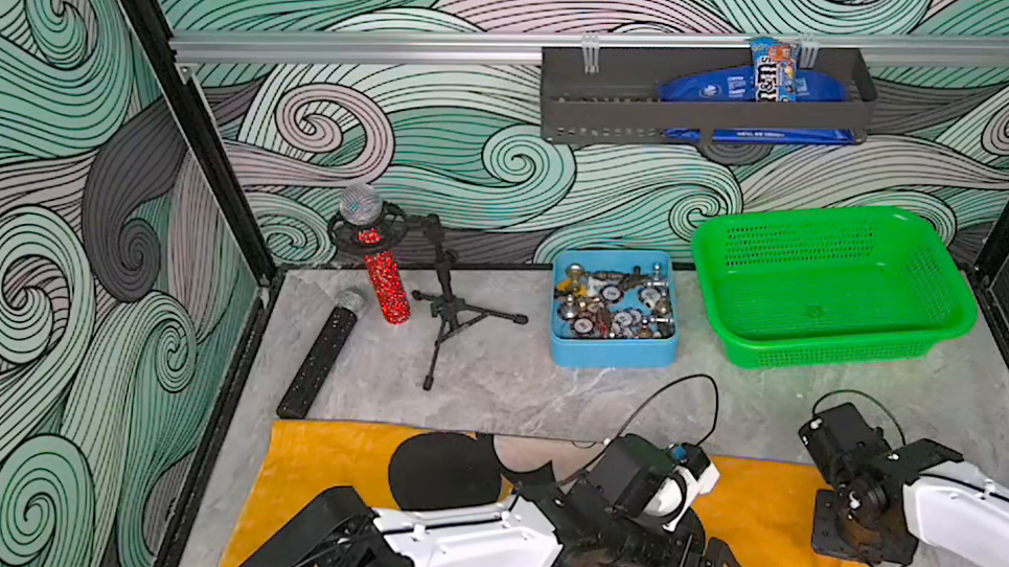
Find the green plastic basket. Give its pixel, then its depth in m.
(839, 287), 1.197 m
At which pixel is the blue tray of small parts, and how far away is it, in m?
(617, 309), 1.173 m
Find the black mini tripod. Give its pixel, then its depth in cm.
(451, 312), 109.3 cm
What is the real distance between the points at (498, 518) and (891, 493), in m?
0.325
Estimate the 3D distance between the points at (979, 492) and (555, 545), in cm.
33.4
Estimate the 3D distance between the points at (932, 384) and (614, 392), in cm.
45.6
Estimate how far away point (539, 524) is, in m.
0.632
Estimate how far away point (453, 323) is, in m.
1.128
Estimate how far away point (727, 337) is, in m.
1.033
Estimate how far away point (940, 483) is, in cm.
60.4
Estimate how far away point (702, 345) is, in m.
1.133
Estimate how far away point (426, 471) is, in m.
0.974
